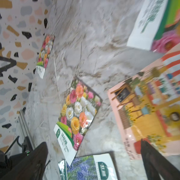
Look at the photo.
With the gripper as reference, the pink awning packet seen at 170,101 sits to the right.
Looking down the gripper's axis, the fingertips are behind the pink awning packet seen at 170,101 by 1.8 in.
